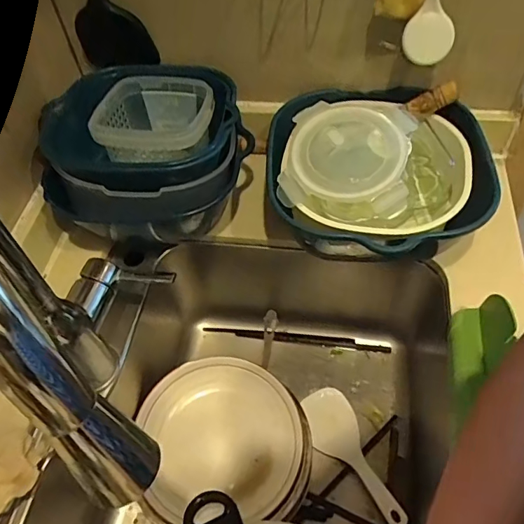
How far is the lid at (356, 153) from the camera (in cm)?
52.6
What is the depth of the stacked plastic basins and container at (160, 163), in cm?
59.1
